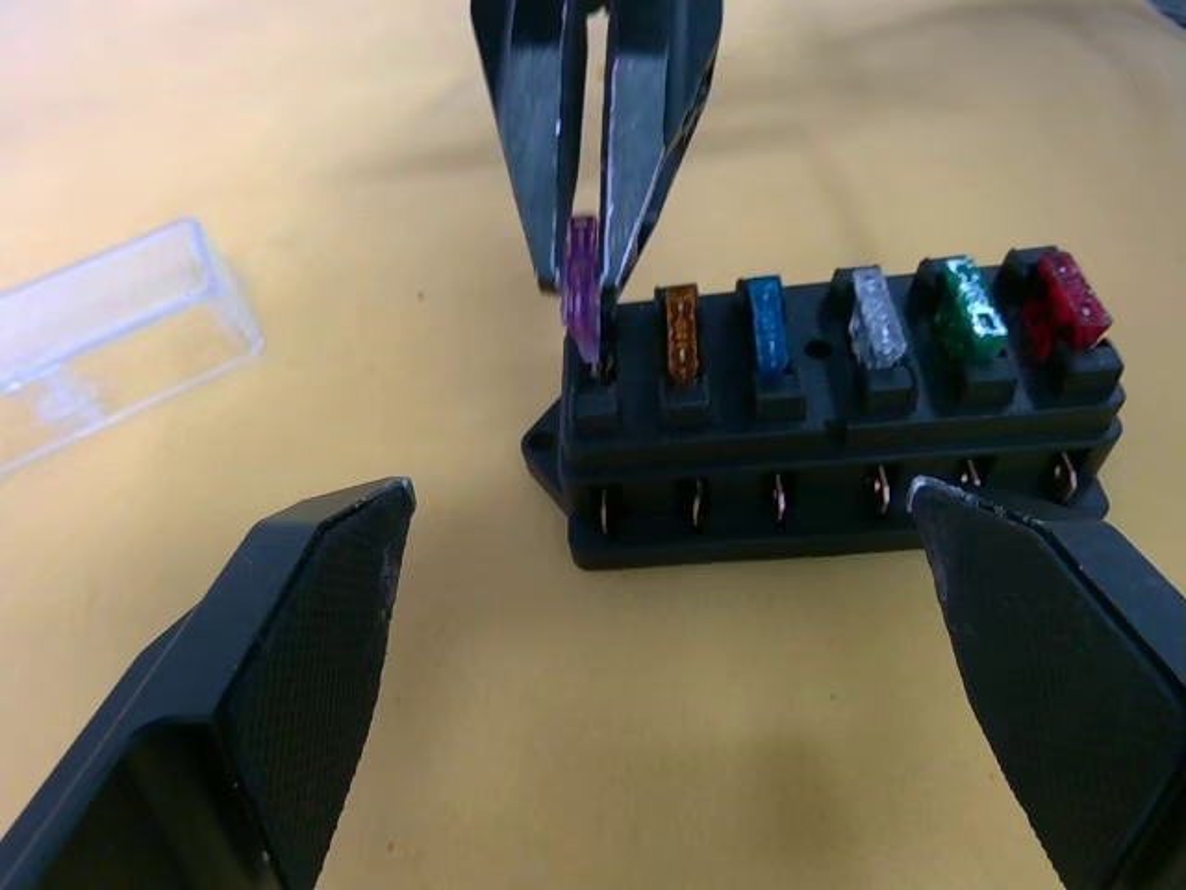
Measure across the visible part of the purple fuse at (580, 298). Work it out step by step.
Real size ≈ 2.1 cm
Endpoints: (580, 216), (580, 356)
Apparent size = 356 - 216 = 140 px
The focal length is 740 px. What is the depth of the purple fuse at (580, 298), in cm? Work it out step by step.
Depth = focal length · real size / apparent size = 740 · 2.1 / 140 = 11.1 cm
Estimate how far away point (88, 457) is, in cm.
17.7
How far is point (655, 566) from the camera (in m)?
0.129
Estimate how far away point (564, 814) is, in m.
0.112
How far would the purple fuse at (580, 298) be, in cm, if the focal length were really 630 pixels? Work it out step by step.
Depth = focal length · real size / apparent size = 630 · 2.1 / 140 = 9.4 cm
